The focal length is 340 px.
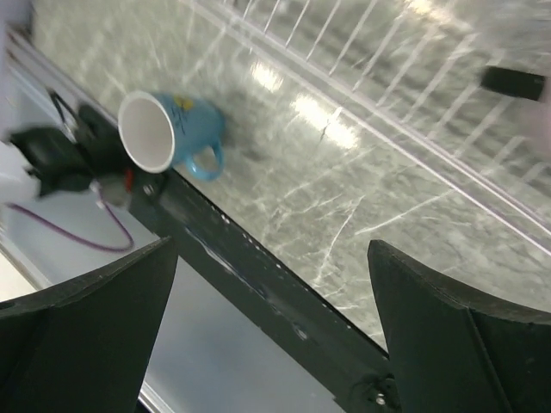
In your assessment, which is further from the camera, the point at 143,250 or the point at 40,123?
the point at 40,123

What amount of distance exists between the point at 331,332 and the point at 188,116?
329mm

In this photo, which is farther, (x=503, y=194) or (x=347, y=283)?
(x=347, y=283)

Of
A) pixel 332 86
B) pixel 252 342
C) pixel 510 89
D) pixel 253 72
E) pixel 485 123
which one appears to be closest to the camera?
pixel 510 89

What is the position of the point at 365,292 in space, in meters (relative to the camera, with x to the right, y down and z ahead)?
(0.103, 0.107, 0.415)

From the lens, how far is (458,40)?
0.966ft

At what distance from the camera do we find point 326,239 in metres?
0.418

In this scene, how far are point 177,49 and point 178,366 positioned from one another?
0.567 m

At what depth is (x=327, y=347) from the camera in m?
0.465

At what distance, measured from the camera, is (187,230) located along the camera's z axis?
51.9cm

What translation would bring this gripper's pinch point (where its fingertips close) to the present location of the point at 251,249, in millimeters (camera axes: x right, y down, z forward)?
(-37, 45, 327)

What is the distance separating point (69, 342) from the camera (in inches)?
3.00

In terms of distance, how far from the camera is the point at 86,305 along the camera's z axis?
0.083 metres

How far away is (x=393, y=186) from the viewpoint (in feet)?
1.181

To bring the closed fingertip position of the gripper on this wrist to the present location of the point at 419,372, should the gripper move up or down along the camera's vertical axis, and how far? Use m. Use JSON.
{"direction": "down", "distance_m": 0.027}

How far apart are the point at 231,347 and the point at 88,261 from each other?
361mm

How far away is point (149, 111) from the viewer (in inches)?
14.67

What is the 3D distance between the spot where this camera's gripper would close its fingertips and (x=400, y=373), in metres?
0.070

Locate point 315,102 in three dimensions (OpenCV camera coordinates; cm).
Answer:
(3.7, -11.2, 37.1)

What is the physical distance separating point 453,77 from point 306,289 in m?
0.301

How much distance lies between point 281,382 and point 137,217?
35.7 centimetres

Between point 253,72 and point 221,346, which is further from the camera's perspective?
point 221,346

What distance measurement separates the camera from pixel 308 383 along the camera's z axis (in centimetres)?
50.5

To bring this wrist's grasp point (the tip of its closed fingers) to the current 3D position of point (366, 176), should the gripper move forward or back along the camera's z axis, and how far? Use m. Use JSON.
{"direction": "forward", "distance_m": 0.222}

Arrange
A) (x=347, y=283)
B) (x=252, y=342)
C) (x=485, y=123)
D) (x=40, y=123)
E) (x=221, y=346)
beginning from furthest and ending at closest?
1. (x=40, y=123)
2. (x=221, y=346)
3. (x=252, y=342)
4. (x=347, y=283)
5. (x=485, y=123)

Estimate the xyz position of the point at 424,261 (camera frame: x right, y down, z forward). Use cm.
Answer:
(15.6, 6.2, 37.0)

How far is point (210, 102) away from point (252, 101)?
0.064m
